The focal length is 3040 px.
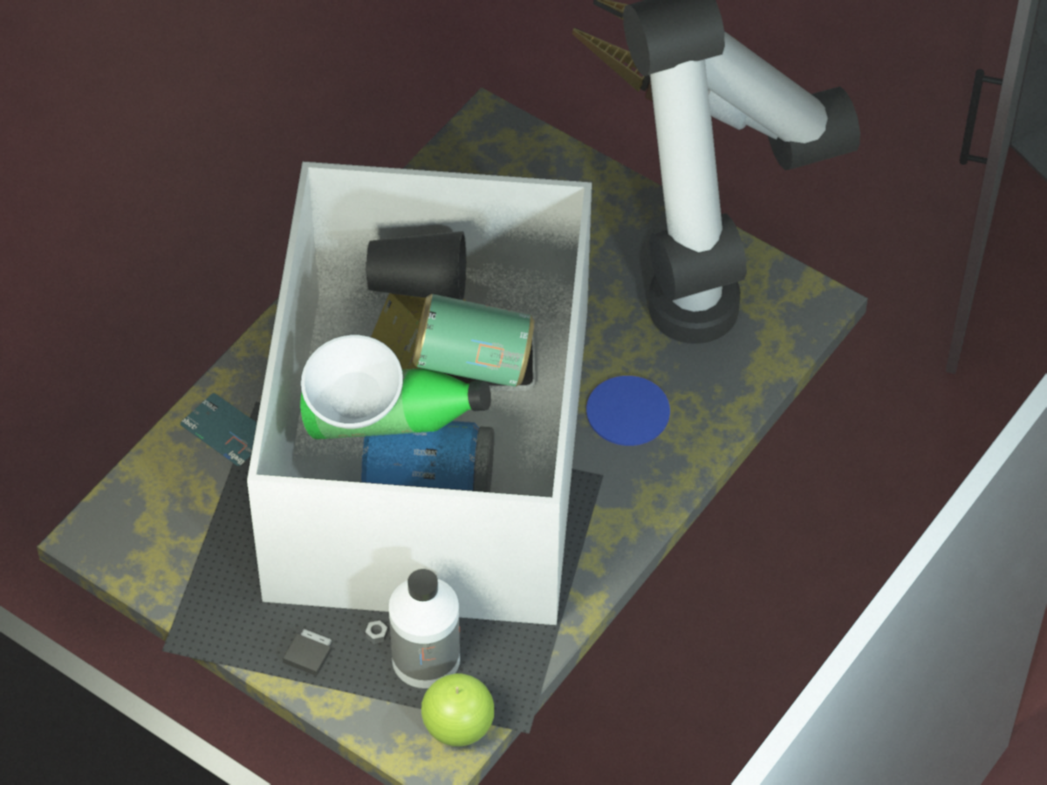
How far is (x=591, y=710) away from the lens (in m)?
3.848

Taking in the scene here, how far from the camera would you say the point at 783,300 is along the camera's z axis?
10.902 feet

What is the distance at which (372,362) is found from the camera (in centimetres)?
305.2

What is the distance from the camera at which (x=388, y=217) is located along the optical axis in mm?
3199

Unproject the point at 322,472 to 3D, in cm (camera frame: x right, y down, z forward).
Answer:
(-21.1, 8.4, 318.4)

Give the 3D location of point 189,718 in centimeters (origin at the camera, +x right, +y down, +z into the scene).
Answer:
(-42.2, 41.2, 383.9)

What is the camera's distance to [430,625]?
9.683 ft

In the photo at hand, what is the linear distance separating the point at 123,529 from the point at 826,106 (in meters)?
0.896

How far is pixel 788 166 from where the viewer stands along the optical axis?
3.356 metres

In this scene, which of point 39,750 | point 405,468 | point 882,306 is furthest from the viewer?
point 882,306

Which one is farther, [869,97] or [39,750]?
[869,97]

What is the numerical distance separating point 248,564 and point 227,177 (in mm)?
1337

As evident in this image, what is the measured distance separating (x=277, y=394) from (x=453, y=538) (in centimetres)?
23.5

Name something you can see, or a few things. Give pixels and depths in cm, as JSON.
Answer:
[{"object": "bottle", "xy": [424, 629], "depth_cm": 295.2}, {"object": "can", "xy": [474, 340], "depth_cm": 300.4}]

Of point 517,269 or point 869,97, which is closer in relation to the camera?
point 517,269

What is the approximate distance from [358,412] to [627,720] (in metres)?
0.940

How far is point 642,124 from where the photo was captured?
442.0cm

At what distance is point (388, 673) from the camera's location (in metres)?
3.045
